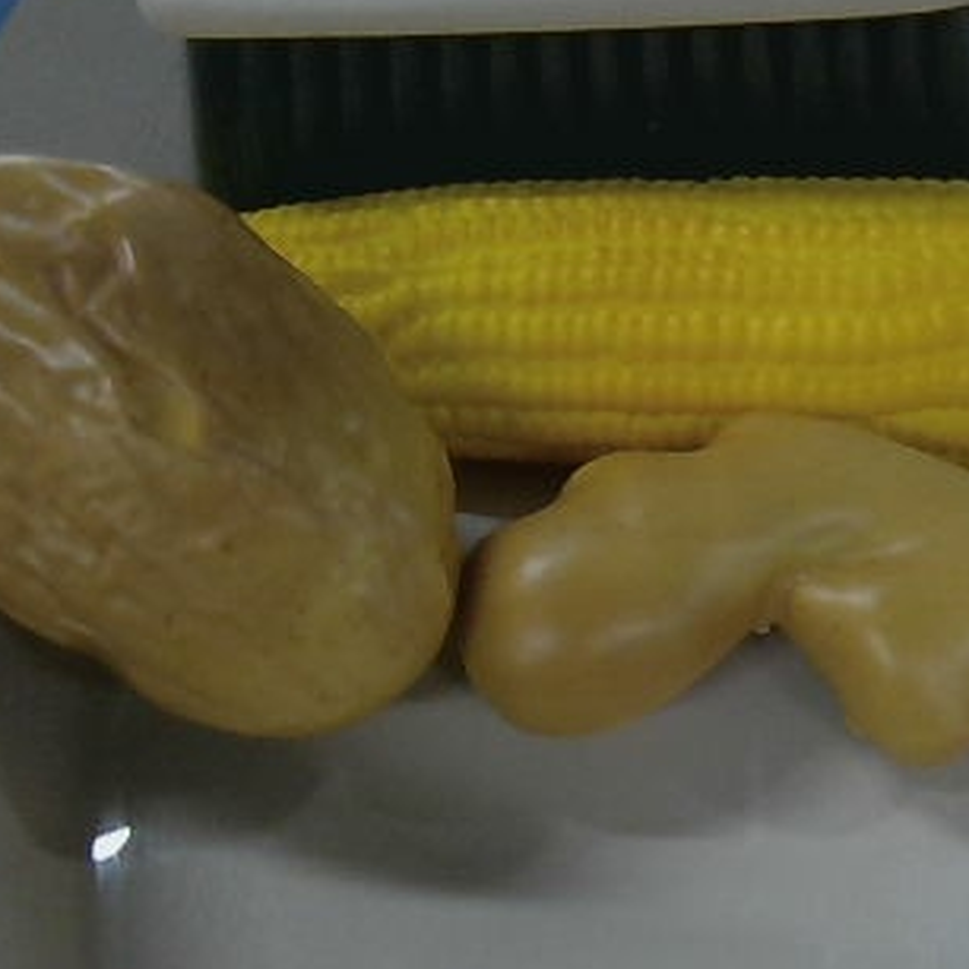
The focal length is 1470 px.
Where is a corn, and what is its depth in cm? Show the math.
Pixel: (562, 321)
Edge pixels: (741, 414), (743, 183)
Apparent size = sqrt((743 - 741)^2 + (414 - 183)^2) = 231 px
True size ≈ 3.9 cm
Depth = focal length * true size / apparent size = 1470 * 3.9 / 231 = 24.8 cm
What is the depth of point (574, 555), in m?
0.210
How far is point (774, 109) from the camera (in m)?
0.252
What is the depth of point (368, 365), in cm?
20.0
